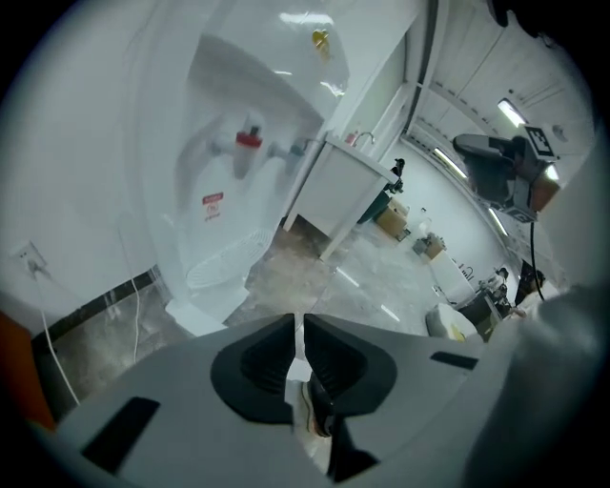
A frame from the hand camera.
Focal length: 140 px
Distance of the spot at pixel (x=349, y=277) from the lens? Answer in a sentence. The distance between the lens and the spot at pixel (x=349, y=277) is 116.6 cm.
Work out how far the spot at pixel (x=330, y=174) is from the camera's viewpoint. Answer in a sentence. The distance between the camera and the spot at pixel (x=330, y=174) comes out to 91.0 cm.
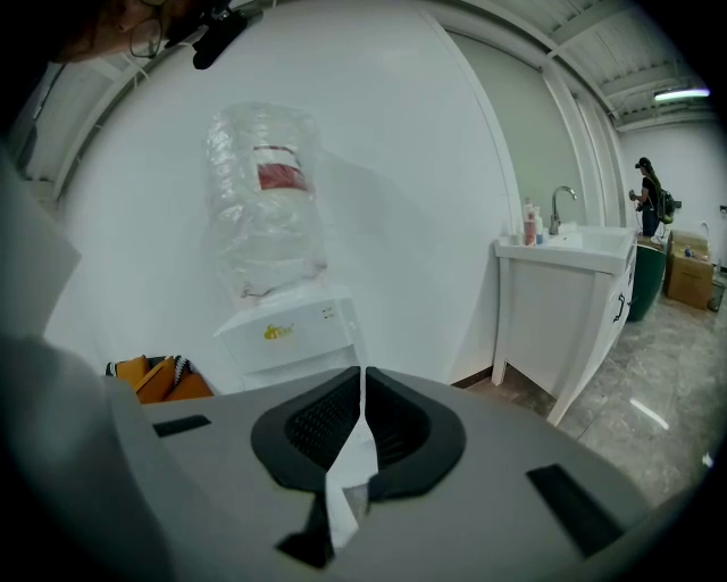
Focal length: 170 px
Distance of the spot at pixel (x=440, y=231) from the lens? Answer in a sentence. The distance between the lens and the spot at pixel (x=440, y=231) is 62.0 cm.
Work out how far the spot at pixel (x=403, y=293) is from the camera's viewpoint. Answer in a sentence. The distance between the camera and the spot at pixel (x=403, y=293) comes out to 66.1 cm.
